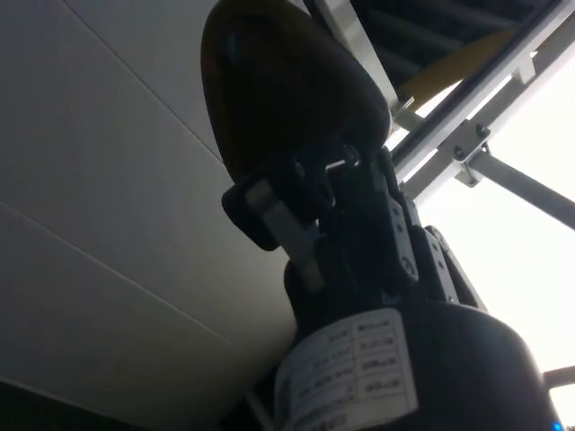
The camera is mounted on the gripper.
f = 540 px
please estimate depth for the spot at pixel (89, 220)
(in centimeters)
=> Estimated at 131.5 centimeters.
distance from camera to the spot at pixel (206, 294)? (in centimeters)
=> Around 165.8 centimeters.
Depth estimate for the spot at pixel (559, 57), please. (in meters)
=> It's about 1.844 meters away.
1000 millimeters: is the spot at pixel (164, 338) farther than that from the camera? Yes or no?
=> Yes
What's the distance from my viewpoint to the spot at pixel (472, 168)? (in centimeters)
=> Looks like 193.2 centimeters.
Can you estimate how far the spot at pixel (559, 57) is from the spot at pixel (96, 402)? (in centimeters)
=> ~185.5 centimeters
